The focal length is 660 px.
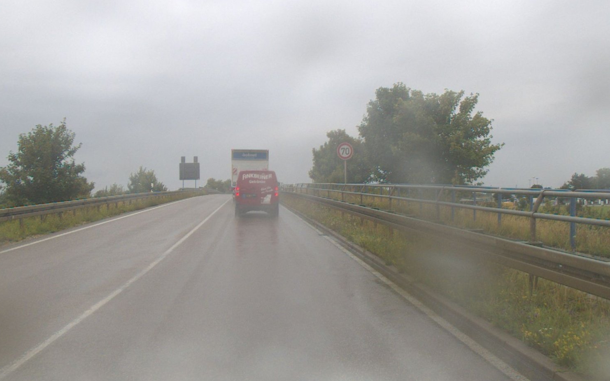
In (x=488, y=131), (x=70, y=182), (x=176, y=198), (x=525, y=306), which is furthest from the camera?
(x=176, y=198)

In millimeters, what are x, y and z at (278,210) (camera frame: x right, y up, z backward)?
(-1059, -791, -27032)

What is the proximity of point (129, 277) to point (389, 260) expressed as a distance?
4.48 meters

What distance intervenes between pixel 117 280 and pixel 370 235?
654 cm

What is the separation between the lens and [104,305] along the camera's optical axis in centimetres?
822

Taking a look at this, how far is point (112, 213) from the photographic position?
28.9 m

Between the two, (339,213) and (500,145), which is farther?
(500,145)

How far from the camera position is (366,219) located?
63.2 feet

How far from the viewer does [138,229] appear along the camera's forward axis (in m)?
20.0

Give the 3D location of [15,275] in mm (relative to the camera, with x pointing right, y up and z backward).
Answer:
(-4713, -1320, -10664)

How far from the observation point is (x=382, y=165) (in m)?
41.9

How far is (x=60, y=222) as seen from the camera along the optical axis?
68.8 ft

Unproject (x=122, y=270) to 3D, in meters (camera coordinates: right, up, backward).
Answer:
(-3.07, -1.29, -11.08)

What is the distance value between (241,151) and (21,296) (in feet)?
120

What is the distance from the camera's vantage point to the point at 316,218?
81.7ft

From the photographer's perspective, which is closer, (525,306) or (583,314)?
(583,314)

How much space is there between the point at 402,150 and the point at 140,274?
25036 mm

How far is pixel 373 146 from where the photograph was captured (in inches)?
1646

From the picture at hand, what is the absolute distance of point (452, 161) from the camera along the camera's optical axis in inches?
1257

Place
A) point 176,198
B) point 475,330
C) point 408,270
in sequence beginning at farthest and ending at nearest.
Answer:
point 176,198 > point 408,270 > point 475,330

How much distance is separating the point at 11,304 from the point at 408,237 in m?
8.34

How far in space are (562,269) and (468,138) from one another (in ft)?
89.8
